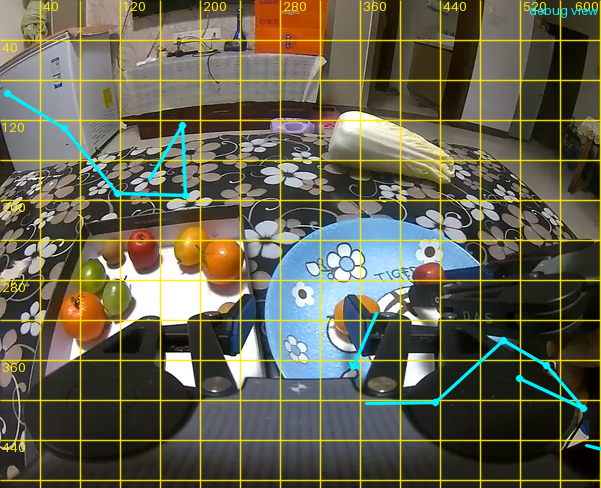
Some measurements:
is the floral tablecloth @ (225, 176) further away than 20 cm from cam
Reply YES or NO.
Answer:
YES.
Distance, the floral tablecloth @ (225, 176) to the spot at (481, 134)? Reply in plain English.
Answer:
From the floral tablecloth @ (225, 176) to the spot at (481, 134) it is 295.9 cm.
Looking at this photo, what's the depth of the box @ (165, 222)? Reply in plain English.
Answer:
The distance from the camera to the box @ (165, 222) is 25.4 cm.
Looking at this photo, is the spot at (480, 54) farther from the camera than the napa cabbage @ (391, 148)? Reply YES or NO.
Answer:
YES.
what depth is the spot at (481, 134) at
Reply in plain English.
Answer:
The spot at (481, 134) has a depth from the camera of 234.3 cm.
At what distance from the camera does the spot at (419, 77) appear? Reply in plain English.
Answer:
The spot at (419, 77) has a depth from the camera of 279.1 cm.
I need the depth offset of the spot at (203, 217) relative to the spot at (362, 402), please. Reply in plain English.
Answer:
Relative to the spot at (362, 402), the spot at (203, 217) is further back by 20.8 cm.
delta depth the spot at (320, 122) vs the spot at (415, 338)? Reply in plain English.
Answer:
Relative to the camera, the spot at (320, 122) is deeper than the spot at (415, 338) by 169.1 cm.
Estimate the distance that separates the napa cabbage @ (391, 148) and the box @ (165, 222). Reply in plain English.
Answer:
The vector from the napa cabbage @ (391, 148) to the box @ (165, 222) has a length of 30.9 cm.
